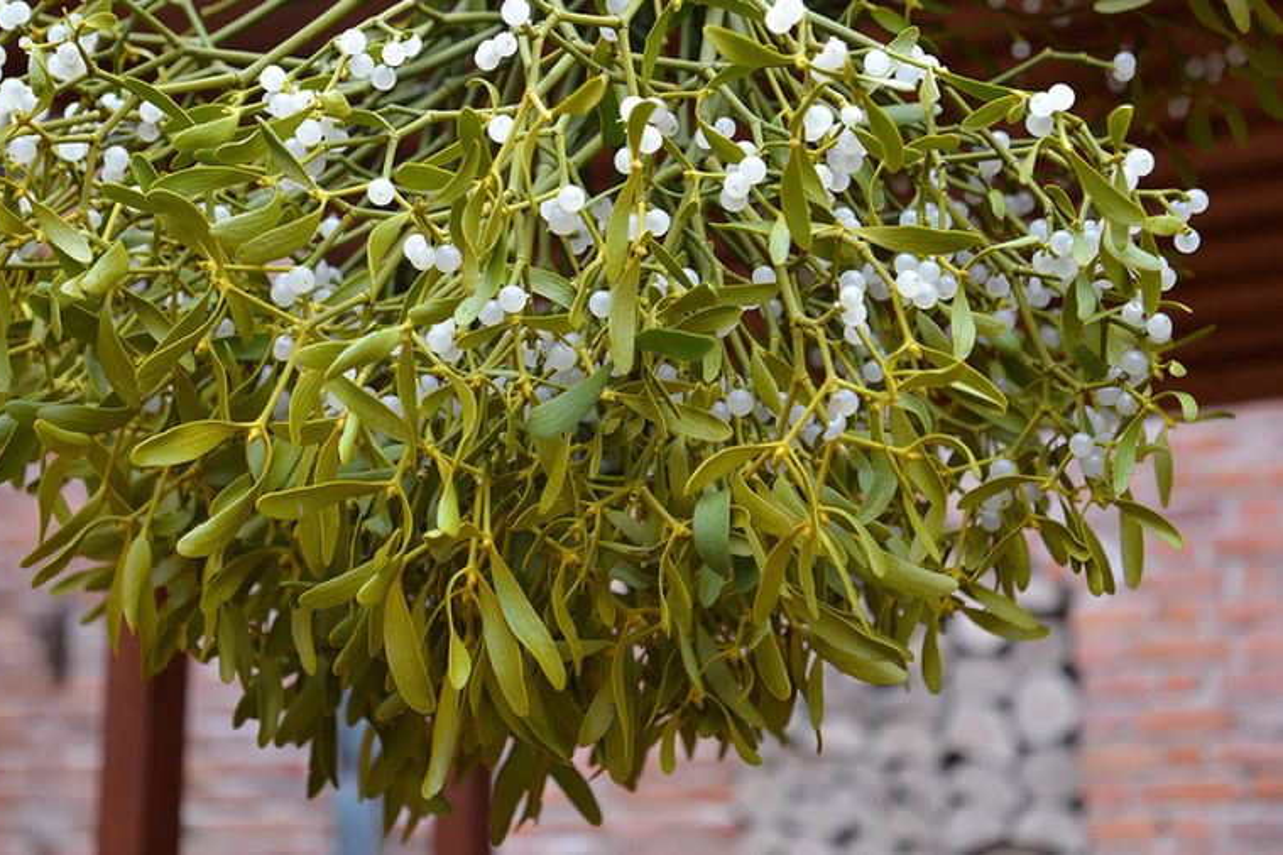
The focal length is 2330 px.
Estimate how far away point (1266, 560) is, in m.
4.861
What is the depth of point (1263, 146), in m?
2.482
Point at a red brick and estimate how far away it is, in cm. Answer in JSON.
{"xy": [1182, 649], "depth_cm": 491.7}
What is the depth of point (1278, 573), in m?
4.849
